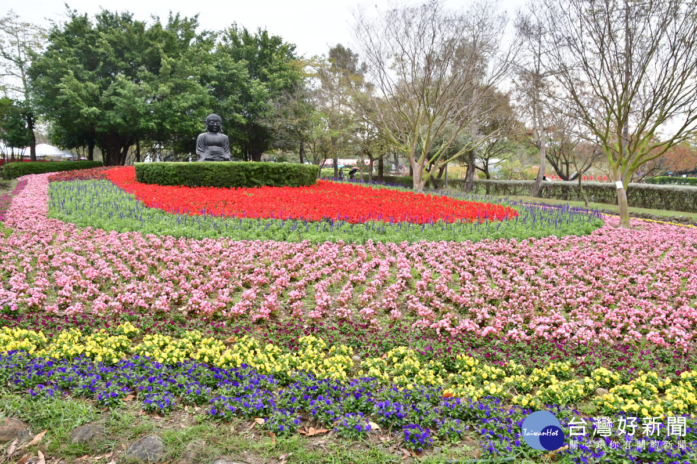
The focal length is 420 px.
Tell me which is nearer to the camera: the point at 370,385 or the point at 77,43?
the point at 370,385

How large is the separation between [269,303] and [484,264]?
3.45 metres

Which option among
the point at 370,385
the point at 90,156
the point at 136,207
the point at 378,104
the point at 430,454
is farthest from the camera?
the point at 90,156

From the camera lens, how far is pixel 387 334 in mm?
4059

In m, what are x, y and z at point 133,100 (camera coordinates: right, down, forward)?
(-12.01, -7.34, 23.23)

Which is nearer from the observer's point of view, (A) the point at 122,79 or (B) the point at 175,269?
(B) the point at 175,269

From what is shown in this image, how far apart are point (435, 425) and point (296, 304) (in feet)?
7.14

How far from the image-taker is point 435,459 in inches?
93.6

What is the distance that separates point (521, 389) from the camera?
125 inches

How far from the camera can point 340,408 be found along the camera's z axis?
2773 mm

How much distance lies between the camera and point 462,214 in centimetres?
939

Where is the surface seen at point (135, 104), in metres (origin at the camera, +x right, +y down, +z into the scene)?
(-11.87, -7.09, 23.14)

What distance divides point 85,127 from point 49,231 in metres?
22.5

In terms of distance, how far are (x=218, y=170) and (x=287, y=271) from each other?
951 cm

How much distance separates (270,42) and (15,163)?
19.0 meters

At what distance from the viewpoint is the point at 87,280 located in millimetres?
5141

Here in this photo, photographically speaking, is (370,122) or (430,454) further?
(370,122)

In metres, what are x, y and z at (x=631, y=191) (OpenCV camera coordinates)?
(11.36, -1.62, 16.73)

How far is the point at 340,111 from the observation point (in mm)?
23109

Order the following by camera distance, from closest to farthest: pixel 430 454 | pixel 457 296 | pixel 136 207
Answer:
pixel 430 454 → pixel 457 296 → pixel 136 207

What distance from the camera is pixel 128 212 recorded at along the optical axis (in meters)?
9.16

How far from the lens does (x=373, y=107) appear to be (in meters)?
20.2

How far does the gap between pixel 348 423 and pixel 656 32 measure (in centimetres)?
988
